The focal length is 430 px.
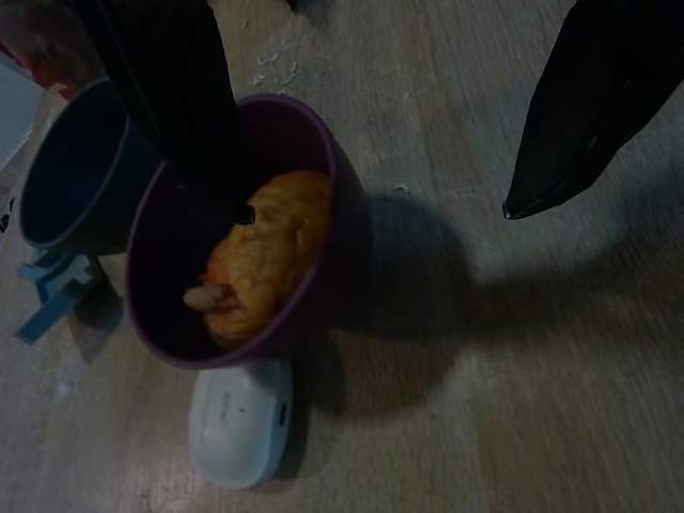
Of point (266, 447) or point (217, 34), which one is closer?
point (217, 34)

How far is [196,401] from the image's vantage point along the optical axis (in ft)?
0.559

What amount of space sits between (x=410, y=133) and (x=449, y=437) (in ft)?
0.375

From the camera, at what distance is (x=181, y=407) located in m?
0.204

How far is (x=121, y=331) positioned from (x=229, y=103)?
0.209 metres

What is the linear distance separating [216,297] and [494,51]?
13.9 centimetres

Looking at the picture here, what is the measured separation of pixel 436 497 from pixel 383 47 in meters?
0.185

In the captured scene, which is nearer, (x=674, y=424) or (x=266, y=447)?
(x=674, y=424)

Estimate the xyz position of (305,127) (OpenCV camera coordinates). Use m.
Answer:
(-0.012, -0.045, 0.138)

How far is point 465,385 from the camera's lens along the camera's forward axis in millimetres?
130

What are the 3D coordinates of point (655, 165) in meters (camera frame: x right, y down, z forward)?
(0.090, -0.028, 0.119)

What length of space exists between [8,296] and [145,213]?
0.281 metres

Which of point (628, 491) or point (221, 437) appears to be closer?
point (628, 491)

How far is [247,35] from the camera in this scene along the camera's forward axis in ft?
0.850

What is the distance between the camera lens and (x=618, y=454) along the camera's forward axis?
0.105 meters

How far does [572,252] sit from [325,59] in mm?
156

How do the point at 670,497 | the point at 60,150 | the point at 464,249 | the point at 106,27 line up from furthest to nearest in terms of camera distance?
the point at 60,150
the point at 464,249
the point at 670,497
the point at 106,27

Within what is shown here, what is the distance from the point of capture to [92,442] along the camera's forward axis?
0.784 feet

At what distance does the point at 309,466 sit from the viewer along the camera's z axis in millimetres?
152

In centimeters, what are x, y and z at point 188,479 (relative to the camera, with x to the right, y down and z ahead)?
(-6.7, 9.5, 18.4)

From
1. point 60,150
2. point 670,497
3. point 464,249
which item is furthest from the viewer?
point 60,150

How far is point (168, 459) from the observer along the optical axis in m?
0.197

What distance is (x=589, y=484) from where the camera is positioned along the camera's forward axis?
10.7 centimetres
